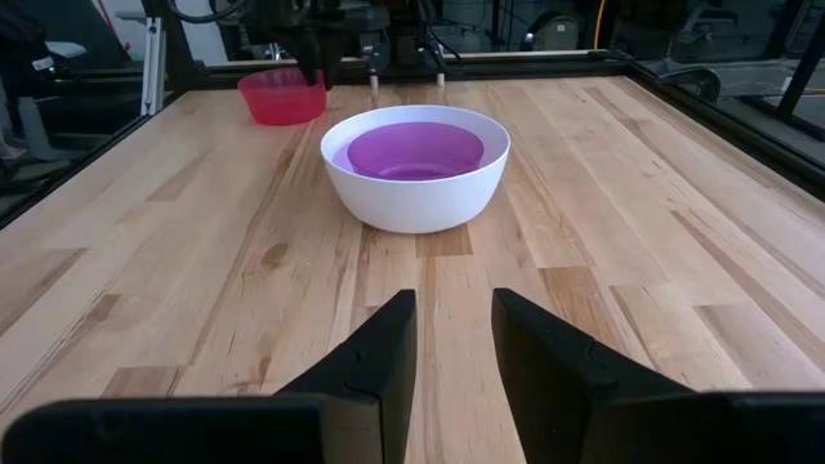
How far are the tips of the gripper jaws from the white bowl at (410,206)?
Around 21.6 cm
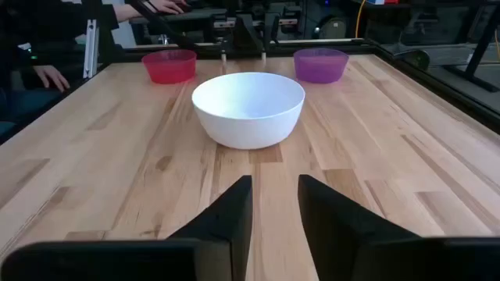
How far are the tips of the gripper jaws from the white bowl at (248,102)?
Around 33.2 cm
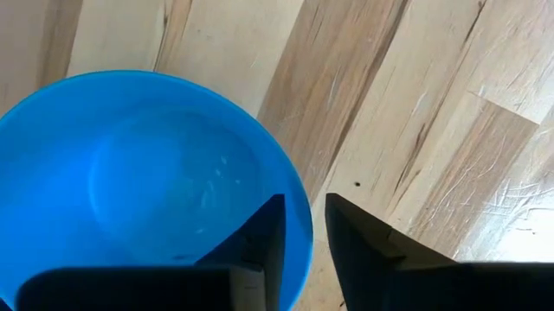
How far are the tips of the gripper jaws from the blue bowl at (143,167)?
Around 9.0 cm
